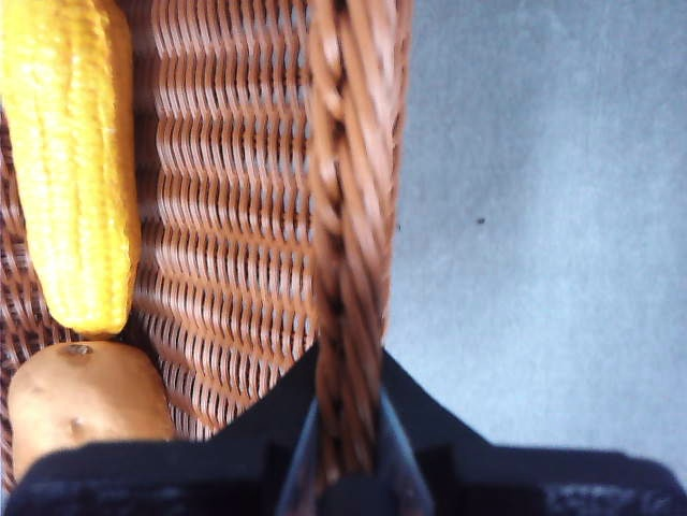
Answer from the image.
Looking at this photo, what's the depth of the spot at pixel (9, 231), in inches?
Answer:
approx. 8.7 in
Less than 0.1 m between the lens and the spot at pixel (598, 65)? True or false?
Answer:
false
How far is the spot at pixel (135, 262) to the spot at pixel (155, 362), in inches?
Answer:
approx. 1.7 in
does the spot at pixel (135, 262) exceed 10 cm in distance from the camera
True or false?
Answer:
true
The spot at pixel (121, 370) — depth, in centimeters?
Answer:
approx. 19.7 cm
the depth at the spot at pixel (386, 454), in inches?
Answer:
approx. 3.6 in
